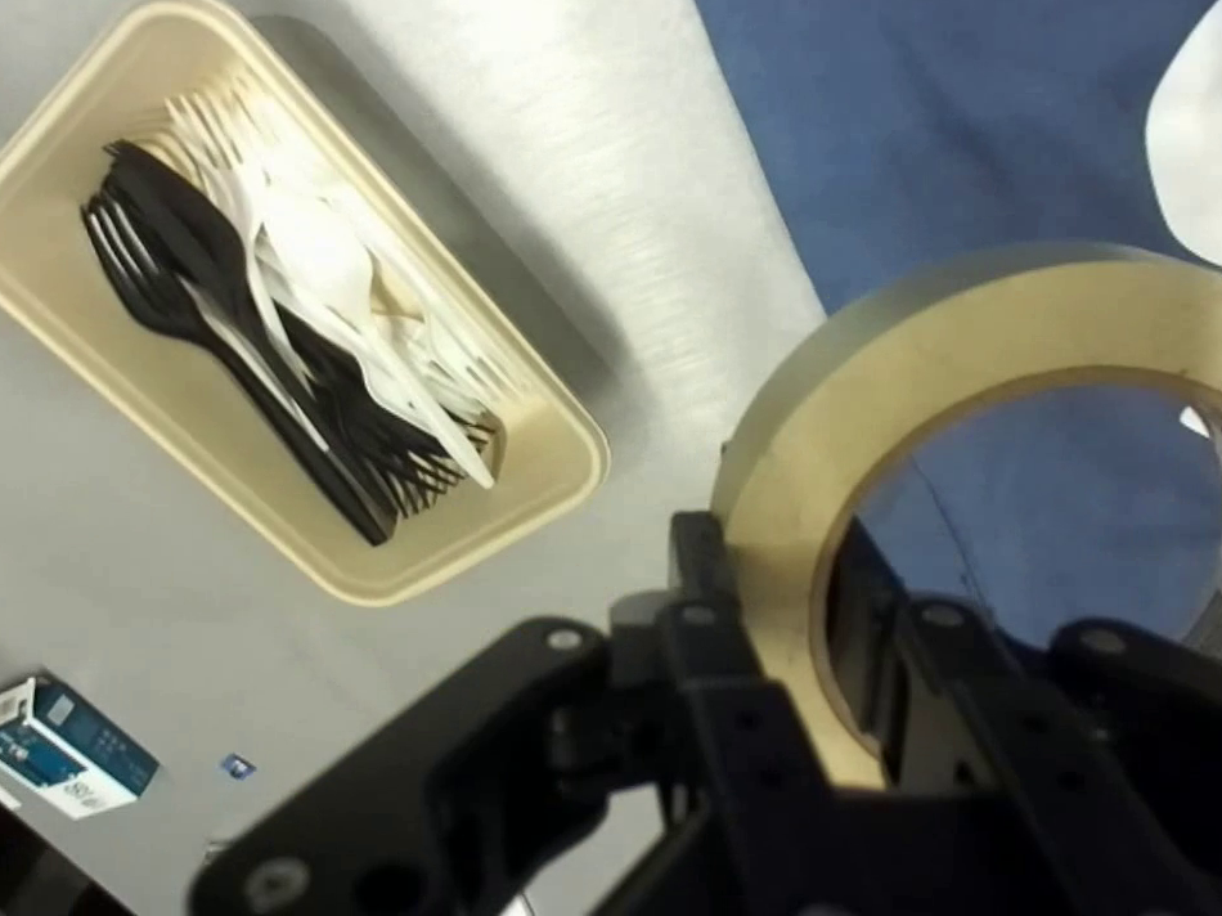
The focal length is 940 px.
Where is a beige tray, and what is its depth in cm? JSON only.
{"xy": [179, 39], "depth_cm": 28.5}
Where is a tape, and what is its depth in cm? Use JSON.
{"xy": [1030, 319], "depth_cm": 14.4}
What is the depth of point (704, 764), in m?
0.092
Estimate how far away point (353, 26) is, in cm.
31.4
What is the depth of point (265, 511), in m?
0.393
